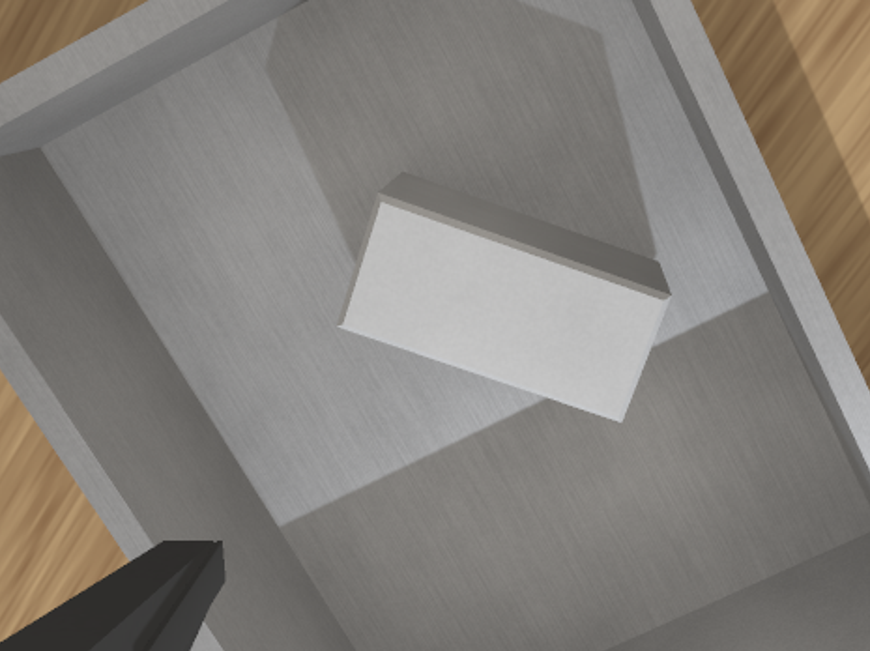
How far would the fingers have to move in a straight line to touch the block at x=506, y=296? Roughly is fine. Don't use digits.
eight centimetres
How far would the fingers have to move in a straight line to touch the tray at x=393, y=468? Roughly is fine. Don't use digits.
twelve centimetres
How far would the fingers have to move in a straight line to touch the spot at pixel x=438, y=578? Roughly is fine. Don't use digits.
thirteen centimetres
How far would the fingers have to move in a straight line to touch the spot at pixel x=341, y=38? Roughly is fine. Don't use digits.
thirteen centimetres
